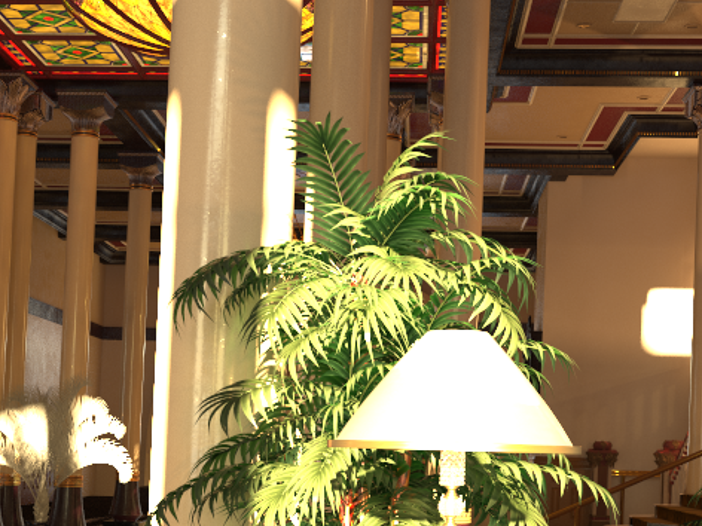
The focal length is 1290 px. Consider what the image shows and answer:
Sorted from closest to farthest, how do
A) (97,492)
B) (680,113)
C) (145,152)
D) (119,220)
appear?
(680,113) < (145,152) < (119,220) < (97,492)

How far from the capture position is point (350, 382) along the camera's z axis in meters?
2.67

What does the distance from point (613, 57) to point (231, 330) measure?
521 inches

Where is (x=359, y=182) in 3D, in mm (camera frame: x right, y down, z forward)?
(19, -182, 3014)

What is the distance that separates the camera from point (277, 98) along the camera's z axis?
3.44 metres

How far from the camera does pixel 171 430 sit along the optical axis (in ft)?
10.8

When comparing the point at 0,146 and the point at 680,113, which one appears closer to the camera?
the point at 0,146

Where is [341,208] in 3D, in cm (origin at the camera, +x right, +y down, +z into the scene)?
(-2, -12, 303)

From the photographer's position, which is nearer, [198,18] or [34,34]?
[198,18]

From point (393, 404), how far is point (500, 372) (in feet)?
0.59

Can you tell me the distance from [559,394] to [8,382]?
920 cm

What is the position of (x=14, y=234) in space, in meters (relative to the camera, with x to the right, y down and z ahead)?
(-4.36, -0.36, 16.86)

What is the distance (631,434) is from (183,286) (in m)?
18.9

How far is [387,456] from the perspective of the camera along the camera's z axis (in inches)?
112

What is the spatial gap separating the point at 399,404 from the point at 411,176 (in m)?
21.2

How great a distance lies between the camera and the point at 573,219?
2169 cm

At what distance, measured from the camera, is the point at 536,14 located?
14.6m

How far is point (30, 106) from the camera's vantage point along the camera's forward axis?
55.7 feet

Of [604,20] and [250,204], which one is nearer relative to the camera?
[250,204]

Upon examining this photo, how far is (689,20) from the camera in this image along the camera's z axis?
14718 mm

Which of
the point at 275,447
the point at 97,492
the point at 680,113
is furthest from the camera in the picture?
the point at 97,492

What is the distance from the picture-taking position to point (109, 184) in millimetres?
24528

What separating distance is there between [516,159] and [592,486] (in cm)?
1839
